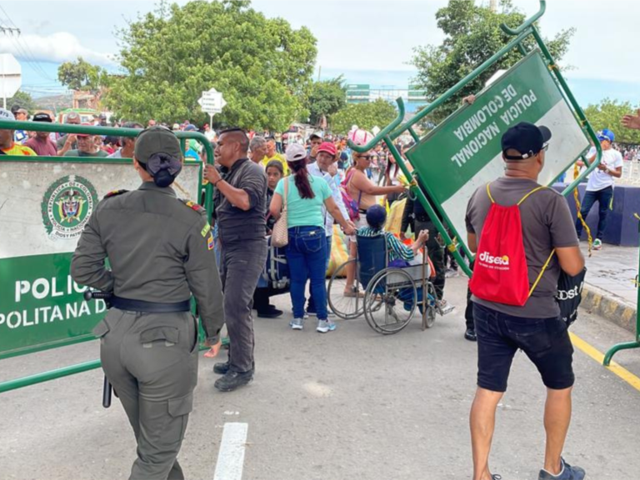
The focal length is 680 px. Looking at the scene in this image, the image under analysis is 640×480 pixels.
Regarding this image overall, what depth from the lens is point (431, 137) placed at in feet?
17.5

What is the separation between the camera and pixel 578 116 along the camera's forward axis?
19.6 feet

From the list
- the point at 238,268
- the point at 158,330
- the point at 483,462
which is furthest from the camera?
the point at 238,268

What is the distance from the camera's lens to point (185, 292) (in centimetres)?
294

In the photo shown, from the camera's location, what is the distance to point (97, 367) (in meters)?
4.22

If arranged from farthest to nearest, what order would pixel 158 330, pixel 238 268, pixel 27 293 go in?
pixel 238 268
pixel 27 293
pixel 158 330

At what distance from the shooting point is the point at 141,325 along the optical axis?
9.27 feet

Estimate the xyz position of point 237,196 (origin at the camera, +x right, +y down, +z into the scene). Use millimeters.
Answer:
(-561, -299, 4627)

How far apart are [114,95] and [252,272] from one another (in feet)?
95.8

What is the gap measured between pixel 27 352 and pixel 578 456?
10.7 ft

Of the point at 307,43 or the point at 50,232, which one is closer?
the point at 50,232

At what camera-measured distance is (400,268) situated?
6445 millimetres

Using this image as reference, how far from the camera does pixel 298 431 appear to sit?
13.6 feet

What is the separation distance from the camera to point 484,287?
3291mm

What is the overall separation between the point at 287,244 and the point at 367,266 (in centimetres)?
85

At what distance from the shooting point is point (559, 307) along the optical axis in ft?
11.1

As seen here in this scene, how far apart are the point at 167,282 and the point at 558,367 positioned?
6.21 ft

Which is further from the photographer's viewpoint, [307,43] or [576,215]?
[307,43]

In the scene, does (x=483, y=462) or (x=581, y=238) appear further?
(x=581, y=238)

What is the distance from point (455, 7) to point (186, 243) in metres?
21.9

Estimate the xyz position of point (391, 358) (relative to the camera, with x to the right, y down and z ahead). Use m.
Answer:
(0.59, 0.99, 5.65)

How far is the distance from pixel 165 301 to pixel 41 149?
17.2 feet

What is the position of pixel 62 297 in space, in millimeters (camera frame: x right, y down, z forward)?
(-1584, 356, 4143)
